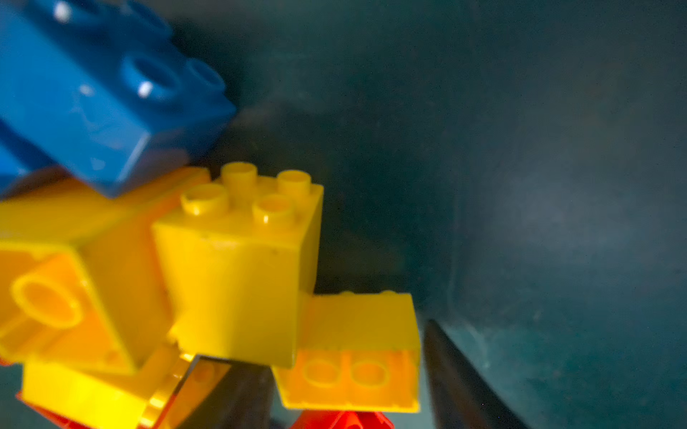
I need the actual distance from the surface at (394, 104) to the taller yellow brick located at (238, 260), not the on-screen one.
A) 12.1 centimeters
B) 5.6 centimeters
B
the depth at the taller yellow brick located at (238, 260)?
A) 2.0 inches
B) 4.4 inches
A
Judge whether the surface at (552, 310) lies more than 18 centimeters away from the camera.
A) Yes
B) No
B
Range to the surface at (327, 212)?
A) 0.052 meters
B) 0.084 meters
B
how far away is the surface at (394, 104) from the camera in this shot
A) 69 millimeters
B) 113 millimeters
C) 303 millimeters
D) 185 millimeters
A
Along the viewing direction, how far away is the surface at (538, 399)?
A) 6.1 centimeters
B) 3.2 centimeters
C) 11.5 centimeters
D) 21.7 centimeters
C
